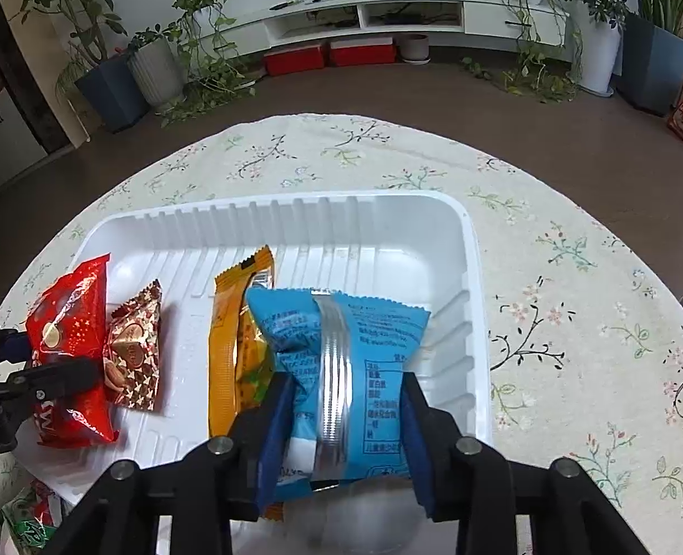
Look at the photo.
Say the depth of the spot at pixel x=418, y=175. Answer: ~227 mm
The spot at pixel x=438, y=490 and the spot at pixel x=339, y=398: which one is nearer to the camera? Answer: the spot at pixel x=438, y=490
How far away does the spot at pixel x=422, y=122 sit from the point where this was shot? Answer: ~1153 mm
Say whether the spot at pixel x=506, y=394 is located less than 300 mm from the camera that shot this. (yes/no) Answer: yes
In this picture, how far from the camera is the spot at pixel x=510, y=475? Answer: ~58 mm
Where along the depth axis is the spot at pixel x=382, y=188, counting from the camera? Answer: ~225 mm
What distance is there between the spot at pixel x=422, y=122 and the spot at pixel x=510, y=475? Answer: ~1288 mm
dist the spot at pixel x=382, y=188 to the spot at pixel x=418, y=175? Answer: ~29 mm
